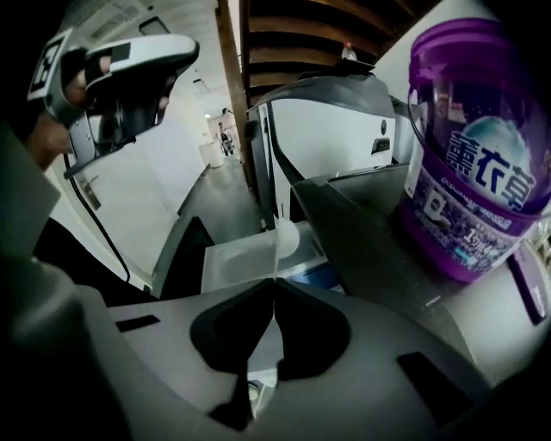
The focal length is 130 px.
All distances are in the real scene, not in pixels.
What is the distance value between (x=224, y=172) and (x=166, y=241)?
6.963 ft

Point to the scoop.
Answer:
(288, 238)

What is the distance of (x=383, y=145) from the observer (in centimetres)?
34.2

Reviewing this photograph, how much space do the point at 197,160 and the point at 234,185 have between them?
1.510m

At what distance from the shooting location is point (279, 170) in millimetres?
514

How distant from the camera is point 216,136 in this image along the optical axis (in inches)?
149.98

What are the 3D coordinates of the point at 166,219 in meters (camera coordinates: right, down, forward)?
(-1.363, 0.042, 1.365)

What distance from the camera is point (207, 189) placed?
222.3 centimetres

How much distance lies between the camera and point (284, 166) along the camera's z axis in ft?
1.561

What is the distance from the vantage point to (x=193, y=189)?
2.320 meters

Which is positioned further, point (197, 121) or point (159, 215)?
point (197, 121)

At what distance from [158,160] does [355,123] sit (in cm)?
213.7

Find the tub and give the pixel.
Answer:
(474,171)

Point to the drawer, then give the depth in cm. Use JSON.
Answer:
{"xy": [232, 257], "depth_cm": 16.0}

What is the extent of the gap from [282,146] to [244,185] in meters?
1.872

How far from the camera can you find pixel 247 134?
0.622 m

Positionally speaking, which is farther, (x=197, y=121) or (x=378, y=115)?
(x=197, y=121)

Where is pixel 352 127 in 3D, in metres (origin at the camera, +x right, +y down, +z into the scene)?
(0.209, -0.236, 0.279)

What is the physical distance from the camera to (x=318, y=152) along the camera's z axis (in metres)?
0.353

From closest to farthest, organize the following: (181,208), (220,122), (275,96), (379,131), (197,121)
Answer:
(379,131) → (275,96) → (181,208) → (197,121) → (220,122)
